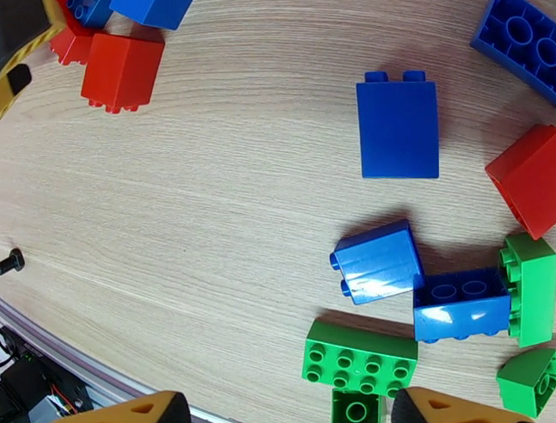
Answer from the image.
Are the camera and the point at column 121, row 391 separated by more than 6.9 in? Yes or no?

yes

Are the camera and the point at column 143, row 415 separated by more than 4 in? Yes or no?

no

Are the camera and the point at column 489, row 164 separated by more than 10 in? Yes or no?

no

Are the camera and the point at column 418, row 233 separated by more than 11 in? Yes or no?

no

Are the camera and the point at column 18, row 74 separated by more than 20 in? Yes or no?

no

